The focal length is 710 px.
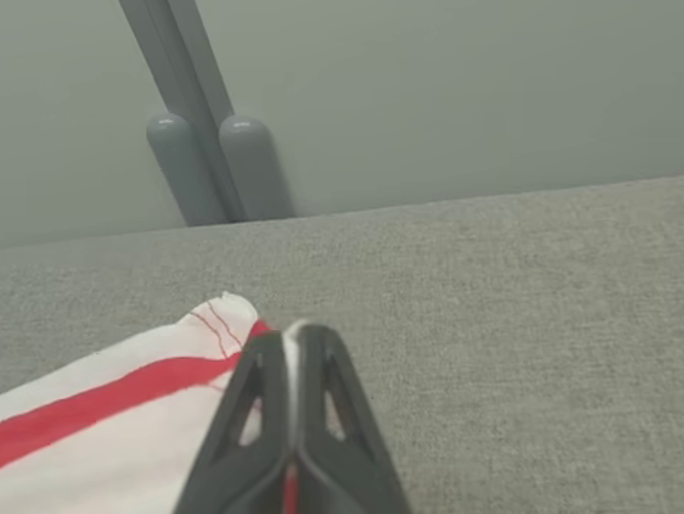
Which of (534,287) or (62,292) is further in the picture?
(62,292)

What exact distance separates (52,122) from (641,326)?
0.528m

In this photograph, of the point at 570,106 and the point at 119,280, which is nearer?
the point at 119,280

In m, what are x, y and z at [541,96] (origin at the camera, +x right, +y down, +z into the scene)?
(0.143, -0.116, 0.532)

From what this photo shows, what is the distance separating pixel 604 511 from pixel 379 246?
0.113 meters

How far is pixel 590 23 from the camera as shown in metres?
0.490

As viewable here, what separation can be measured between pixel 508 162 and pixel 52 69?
37.1 centimetres

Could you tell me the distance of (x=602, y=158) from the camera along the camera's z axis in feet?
1.863

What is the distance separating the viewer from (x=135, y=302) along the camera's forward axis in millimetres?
241

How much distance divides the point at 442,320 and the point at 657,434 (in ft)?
0.209

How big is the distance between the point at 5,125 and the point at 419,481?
0.549 meters

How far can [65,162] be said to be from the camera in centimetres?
61.8

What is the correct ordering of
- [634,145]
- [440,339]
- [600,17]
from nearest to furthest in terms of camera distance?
[440,339]
[600,17]
[634,145]

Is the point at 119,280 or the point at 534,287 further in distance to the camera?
the point at 119,280

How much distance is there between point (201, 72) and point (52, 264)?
11.94 inches

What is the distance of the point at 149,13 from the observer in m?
0.521

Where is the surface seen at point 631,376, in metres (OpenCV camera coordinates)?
(0.073, 0.031, 0.185)

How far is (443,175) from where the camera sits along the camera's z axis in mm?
593

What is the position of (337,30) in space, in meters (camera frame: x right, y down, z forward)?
(-0.004, -0.158, 0.503)

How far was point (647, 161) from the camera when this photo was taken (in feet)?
1.853

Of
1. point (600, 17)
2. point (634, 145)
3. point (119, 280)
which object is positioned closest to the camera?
point (119, 280)

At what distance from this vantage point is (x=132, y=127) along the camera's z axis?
0.590 meters

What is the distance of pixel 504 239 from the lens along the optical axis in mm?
236
